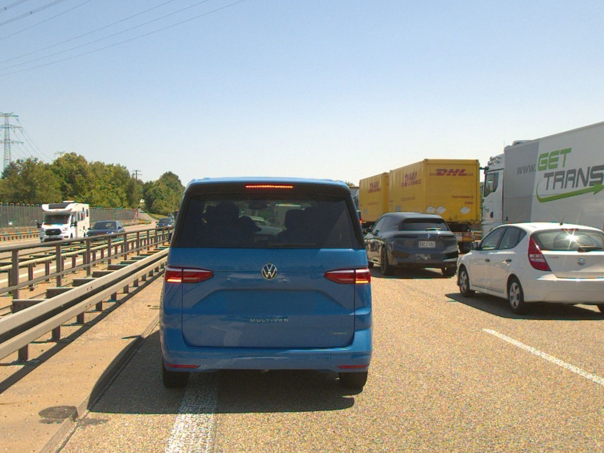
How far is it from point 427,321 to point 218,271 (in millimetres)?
6144

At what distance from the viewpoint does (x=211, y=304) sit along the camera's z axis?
606cm

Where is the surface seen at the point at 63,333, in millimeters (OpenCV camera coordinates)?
(-2846, 1222, 8633)

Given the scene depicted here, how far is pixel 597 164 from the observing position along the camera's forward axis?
1712 centimetres

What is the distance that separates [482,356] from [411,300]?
18.4 ft

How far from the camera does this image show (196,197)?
604 cm

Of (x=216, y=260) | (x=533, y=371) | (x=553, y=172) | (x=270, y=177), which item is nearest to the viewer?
(x=216, y=260)

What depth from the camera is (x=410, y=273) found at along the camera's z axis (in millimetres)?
20544

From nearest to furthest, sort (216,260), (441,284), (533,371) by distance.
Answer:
(216,260) < (533,371) < (441,284)

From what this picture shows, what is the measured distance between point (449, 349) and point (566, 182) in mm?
11075

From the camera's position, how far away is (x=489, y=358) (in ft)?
27.4

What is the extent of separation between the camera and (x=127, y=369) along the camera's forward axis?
7.29 meters

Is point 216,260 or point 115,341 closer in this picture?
point 216,260

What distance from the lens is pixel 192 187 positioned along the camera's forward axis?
624 cm

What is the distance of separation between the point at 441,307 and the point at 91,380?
787 centimetres

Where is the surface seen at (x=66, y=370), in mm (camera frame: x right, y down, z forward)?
(-2267, 1326, 6975)

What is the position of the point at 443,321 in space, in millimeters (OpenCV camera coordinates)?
(2155, 1383, 11363)

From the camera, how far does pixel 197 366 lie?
5957mm

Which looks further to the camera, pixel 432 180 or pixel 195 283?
pixel 432 180

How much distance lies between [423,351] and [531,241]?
462 cm

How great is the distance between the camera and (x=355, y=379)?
6.22 meters

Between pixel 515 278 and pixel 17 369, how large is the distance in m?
8.51

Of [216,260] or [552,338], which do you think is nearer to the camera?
[216,260]
